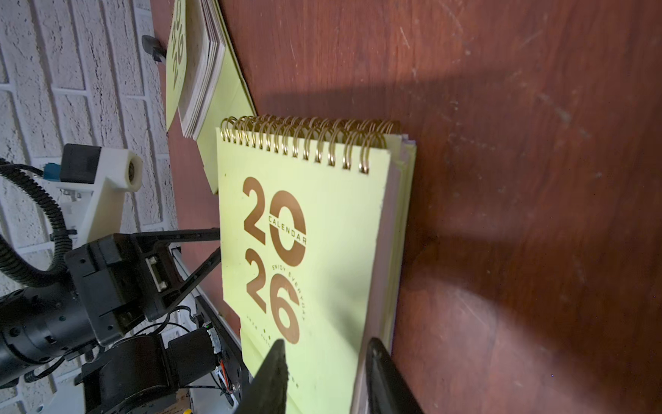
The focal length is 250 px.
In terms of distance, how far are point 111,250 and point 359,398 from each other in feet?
0.702

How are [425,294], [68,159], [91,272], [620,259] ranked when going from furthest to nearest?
[68,159], [91,272], [425,294], [620,259]

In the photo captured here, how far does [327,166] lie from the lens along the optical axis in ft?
0.327

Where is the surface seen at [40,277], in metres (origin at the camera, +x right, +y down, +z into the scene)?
(-0.229, 0.052, 0.199)

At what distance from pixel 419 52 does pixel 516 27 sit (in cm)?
3.4

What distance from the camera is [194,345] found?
1.155ft

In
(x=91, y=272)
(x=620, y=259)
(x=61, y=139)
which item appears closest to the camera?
(x=620, y=259)

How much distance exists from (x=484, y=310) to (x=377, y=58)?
0.370 ft

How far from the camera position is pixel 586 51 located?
7.3 cm

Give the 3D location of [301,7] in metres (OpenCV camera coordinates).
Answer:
(-0.018, -0.113, 0.156)

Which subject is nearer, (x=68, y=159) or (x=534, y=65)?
(x=534, y=65)

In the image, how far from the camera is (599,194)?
7.4 centimetres

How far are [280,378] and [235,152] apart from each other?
0.118 meters

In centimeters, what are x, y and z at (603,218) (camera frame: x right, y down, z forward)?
(7.9, 0.3, 7.4)

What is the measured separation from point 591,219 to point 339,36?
0.424ft

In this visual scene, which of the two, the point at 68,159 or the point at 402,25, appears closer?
the point at 402,25

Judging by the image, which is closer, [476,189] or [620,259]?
[620,259]

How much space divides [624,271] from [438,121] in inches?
2.81

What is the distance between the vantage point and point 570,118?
0.252 ft

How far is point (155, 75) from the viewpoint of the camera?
0.536 meters

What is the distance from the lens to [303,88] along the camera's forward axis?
0.539ft

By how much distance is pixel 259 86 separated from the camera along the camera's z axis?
20.5 cm

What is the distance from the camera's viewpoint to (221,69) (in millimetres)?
240
